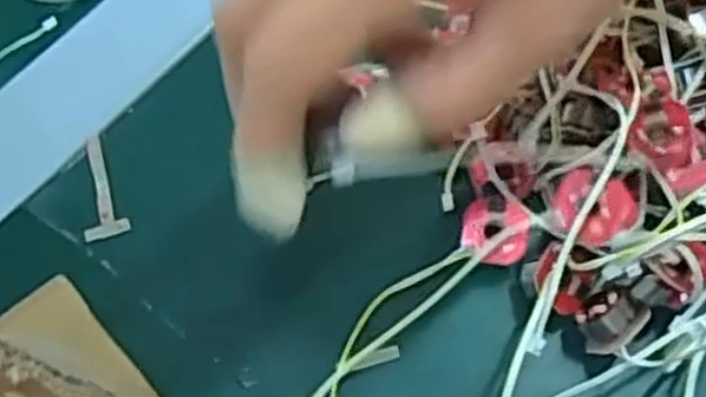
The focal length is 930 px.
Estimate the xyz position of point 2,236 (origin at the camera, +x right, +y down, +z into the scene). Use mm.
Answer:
(-111, 12, 288)

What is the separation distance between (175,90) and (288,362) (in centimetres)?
10.4

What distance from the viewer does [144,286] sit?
0.285 m

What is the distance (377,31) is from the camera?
0.192 meters

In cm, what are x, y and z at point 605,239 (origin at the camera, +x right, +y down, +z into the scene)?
(7.0, 1.2, 26.2)

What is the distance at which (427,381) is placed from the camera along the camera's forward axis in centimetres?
27.8

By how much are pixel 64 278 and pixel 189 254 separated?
39 millimetres

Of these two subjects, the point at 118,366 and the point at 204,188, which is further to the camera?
the point at 204,188

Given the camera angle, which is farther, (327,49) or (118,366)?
(118,366)

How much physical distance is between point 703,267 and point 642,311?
22 millimetres

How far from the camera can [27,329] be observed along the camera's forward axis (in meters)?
0.268

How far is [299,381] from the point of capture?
27.0 cm

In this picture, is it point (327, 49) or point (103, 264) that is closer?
point (327, 49)

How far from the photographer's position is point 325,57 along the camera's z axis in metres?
0.193

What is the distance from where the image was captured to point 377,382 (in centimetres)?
28.0

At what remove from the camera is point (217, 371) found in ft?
0.894

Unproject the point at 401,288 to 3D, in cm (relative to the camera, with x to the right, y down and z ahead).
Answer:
(1.5, 2.7, 27.8)

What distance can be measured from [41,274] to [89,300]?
1.8cm

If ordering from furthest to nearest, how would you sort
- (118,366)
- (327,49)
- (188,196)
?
(188,196) > (118,366) > (327,49)

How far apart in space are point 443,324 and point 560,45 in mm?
110

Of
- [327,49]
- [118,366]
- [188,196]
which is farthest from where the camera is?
[188,196]

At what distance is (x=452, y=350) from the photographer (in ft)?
0.922

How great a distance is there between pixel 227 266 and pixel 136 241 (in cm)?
3.1
